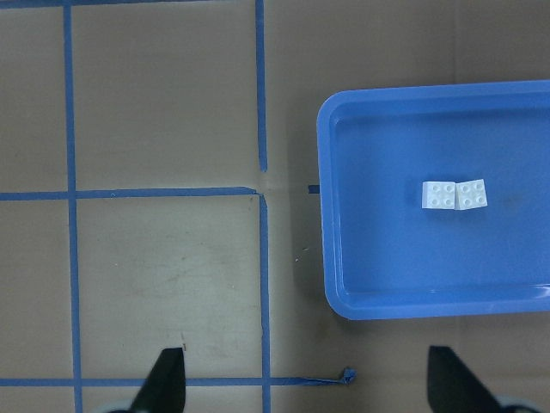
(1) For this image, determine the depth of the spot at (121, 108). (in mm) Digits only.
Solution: 499
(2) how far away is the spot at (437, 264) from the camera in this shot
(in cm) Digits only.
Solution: 49.0
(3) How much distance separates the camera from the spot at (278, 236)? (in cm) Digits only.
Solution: 49.7
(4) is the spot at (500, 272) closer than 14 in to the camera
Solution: Nope.
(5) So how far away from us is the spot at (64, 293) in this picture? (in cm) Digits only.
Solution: 50.6
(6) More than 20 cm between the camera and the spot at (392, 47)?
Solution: Yep.
